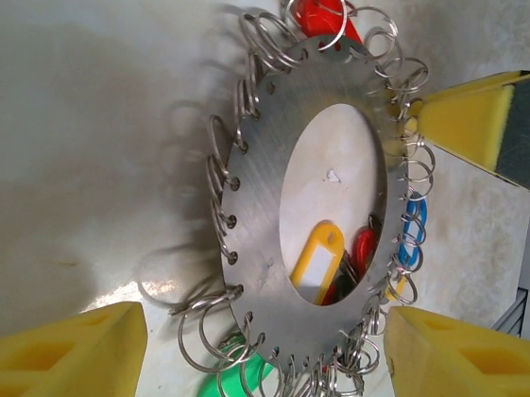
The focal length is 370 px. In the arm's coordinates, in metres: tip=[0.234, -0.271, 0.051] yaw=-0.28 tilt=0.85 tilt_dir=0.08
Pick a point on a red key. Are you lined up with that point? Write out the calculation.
Red key: pixel (321, 8)
Going straight down, the gripper lands at: (179, 277)
Error right in the image ≈ 0.061 m
Error up in the image ≈ 0.091 m
Image right, in the arm's axes = (cos(yaw), sin(yaw)) = (cos(-0.28), sin(-0.28)) = (0.961, -0.276)
Image up, in the arm's axes = (-sin(yaw), cos(yaw)) = (0.276, 0.961)
Move = error right * image right + error up * image up = 0.061 * (0.961, -0.276) + 0.091 * (0.276, 0.961) = (0.084, 0.071) m
Target = tip + move = (0.234, -0.271) + (0.084, 0.071) = (0.318, -0.200) m
Length of the move = sqrt(0.084^2 + 0.071^2) = 0.110 m
Lined up (within 0.02 m)? 0.110 >= 0.02, so no
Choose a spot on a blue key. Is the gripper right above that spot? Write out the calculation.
Blue key: pixel (413, 231)
Going straight down, the gripper lands at: (179, 277)
Error right in the image ≈ 0.166 m
Error up in the image ≈ -0.020 m (as if seen from straight overhead; perspective puts the point's pixel above the landing spot)
Image right, in the arm's axes = (cos(yaw), sin(yaw)) = (cos(-0.28), sin(-0.28)) = (0.961, -0.276)
Image up, in the arm's axes = (-sin(yaw), cos(yaw)) = (0.276, 0.961)
Move = error right * image right + error up * image up = 0.166 * (0.961, -0.276) + (-0.020) * (0.276, 0.961) = (0.154, -0.065) m
Target = tip + move = (0.234, -0.271) + (0.154, -0.065) = (0.388, -0.336) m
Length of the move = sqrt(0.154^2 + (-0.065)^2) = 0.167 m
Lined up (within 0.02 m)? 0.167 >= 0.02, so no
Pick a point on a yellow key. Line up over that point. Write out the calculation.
Yellow key: pixel (316, 254)
Going straight down, the gripper lands at: (179, 277)
Error right in the image ≈ 0.067 m
Error up in the image ≈ -0.009 m (as if seen from straight overhead; perspective puts the point's pixel above the landing spot)
Image right, in the arm's axes = (cos(yaw), sin(yaw)) = (cos(-0.28), sin(-0.28)) = (0.961, -0.276)
Image up, in the arm's axes = (-sin(yaw), cos(yaw)) = (0.276, 0.961)
Move = error right * image right + error up * image up = 0.067 * (0.961, -0.276) + (-0.009) * (0.276, 0.961) = (0.062, -0.027) m
Target = tip + move = (0.234, -0.271) + (0.062, -0.027) = (0.296, -0.298) m
Length of the move = sqrt(0.062^2 + (-0.027)^2) = 0.068 m
Already lined up (within 0.02 m)? 0.068 >= 0.02, so no
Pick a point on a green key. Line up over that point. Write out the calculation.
Green key: pixel (227, 392)
Going straight down, the gripper lands at: (179, 277)
Error right in the image ≈ 0.017 m
Error up in the image ≈ -0.050 m
Image right, in the arm's axes = (cos(yaw), sin(yaw)) = (cos(-0.28), sin(-0.28)) = (0.961, -0.276)
Image up, in the arm's axes = (-sin(yaw), cos(yaw)) = (0.276, 0.961)
Move = error right * image right + error up * image up = 0.017 * (0.961, -0.276) + (-0.050) * (0.276, 0.961) = (0.003, -0.053) m
Target = tip + move = (0.234, -0.271) + (0.003, -0.053) = (0.237, -0.324) m
Length of the move = sqrt(0.003^2 + (-0.053)^2) = 0.053 m
Already lined up (within 0.02 m)? 0.053 >= 0.02, so no
